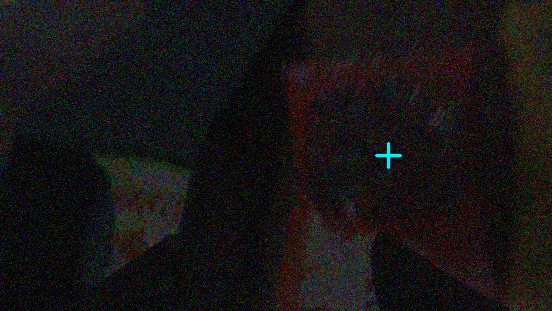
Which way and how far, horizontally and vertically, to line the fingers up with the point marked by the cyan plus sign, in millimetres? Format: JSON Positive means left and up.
{"left_mm": -60, "up_mm": 10}

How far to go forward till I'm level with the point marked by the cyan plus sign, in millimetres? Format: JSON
{"answer_mm": 61}

